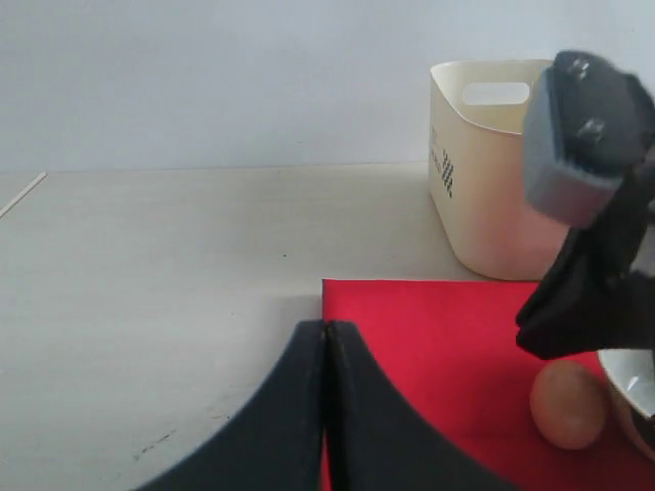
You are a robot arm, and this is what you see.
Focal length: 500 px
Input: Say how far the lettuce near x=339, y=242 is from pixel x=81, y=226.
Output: no lettuce in view
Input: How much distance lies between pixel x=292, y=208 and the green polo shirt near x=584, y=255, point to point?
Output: not visible
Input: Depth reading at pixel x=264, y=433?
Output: approximately 7.1cm
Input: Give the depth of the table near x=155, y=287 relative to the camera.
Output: approximately 47.0cm
